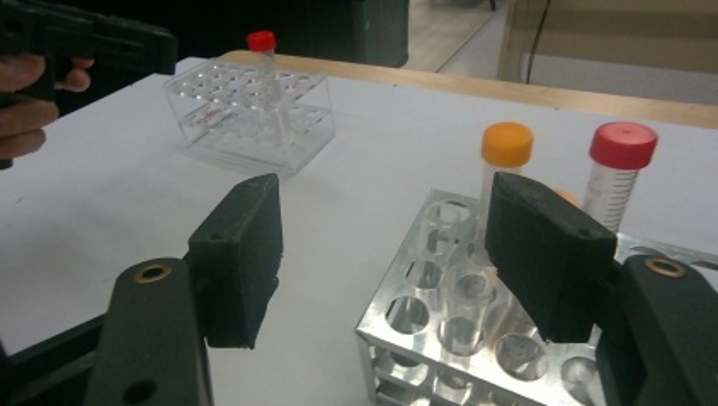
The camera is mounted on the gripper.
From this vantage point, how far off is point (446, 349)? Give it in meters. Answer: about 0.146 m
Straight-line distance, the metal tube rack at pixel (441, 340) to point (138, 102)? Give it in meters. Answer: about 0.555 m
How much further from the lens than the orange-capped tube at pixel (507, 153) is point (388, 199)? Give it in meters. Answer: about 0.173 m
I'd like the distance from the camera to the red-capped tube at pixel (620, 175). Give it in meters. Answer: about 0.145 m
